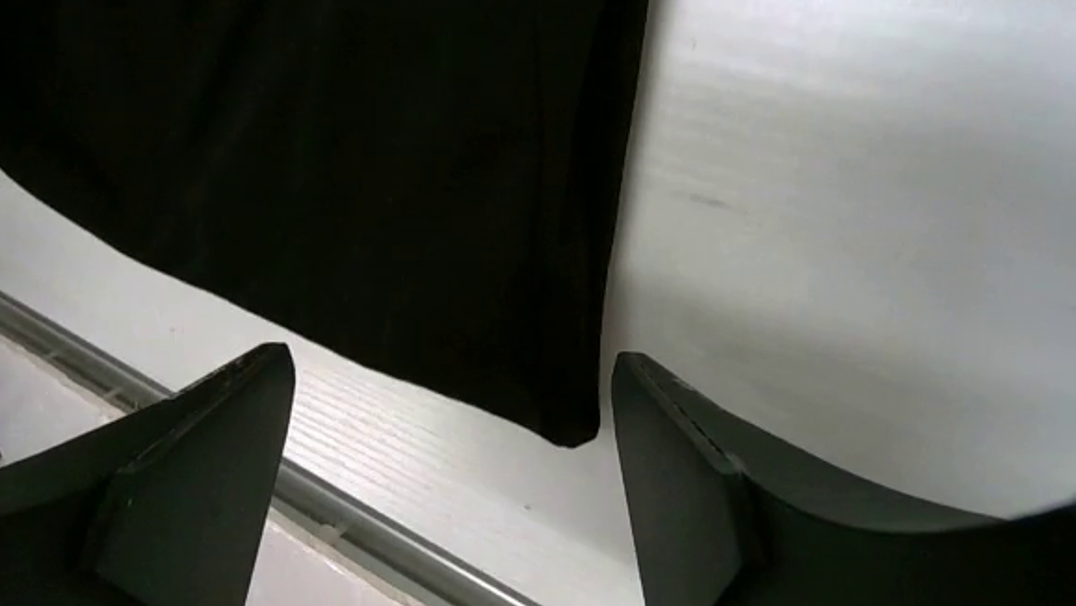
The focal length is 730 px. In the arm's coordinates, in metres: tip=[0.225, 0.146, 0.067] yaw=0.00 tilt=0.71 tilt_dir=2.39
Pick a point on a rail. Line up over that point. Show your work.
Rail: pixel (446, 575)
Where the gripper would land: (551, 291)
Error right in the picture ≈ -0.046 m
Error up in the picture ≈ -0.136 m
Picture right, in the arm's axes = (cos(yaw), sin(yaw)) = (cos(0.00), sin(0.00)) = (1.000, 0.000)
Picture up, in the arm's axes = (-sin(yaw), cos(yaw)) = (0.000, 1.000)
Move = error right · picture right + error up · picture up = -0.046 · (1.000, 0.000) + (-0.136) · (0.000, 1.000) = (-0.046, -0.136) m
Goal = tip + move = (0.225, 0.146) + (-0.046, -0.136) = (0.179, 0.010) m
Length of the move = √((-0.046)² + (-0.136)²) = 0.144 m
Lined up before the move (within 0.02 m)? 0.144 ≥ 0.02, so no
